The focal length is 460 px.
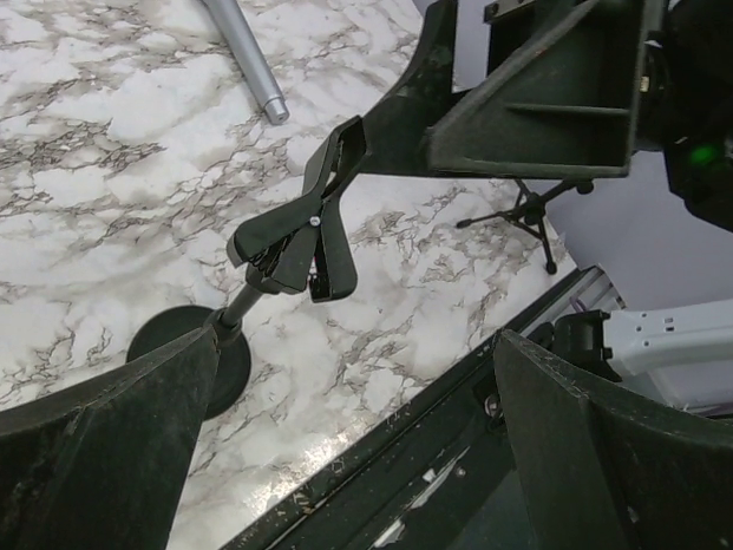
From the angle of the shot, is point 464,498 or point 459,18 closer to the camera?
point 464,498

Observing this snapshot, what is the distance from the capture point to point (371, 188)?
63.0cm

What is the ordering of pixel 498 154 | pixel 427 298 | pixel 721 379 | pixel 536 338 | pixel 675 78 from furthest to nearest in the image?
pixel 721 379 → pixel 536 338 → pixel 427 298 → pixel 675 78 → pixel 498 154

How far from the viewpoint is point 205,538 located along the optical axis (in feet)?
1.285

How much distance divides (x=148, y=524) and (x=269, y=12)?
27.74 inches

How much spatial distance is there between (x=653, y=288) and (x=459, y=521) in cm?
52.6

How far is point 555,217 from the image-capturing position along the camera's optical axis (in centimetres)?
84.6

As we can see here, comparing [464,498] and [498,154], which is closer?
[498,154]

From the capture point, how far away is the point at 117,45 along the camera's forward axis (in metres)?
0.521

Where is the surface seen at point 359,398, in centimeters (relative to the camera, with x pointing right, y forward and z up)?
(-0.8, 50.9, -13.6)

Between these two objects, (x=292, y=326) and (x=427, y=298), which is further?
(x=427, y=298)

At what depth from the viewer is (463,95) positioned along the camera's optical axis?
27.1cm

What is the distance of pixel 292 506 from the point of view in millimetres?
436

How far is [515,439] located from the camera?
12.5 centimetres

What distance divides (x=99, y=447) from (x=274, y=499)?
1.271ft

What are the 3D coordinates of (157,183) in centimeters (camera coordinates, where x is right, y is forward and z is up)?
(-21.8, 48.5, 9.5)

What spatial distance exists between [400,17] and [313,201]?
2.505ft

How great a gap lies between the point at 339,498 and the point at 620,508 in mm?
436

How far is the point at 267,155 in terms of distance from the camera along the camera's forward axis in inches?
22.30

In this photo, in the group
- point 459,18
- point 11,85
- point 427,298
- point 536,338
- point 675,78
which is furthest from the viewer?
point 459,18

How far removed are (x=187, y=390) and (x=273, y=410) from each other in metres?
0.350

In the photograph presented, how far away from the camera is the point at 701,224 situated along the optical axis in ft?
2.243

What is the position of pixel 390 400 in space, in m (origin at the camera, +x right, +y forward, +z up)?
(0.027, 0.527, -0.144)
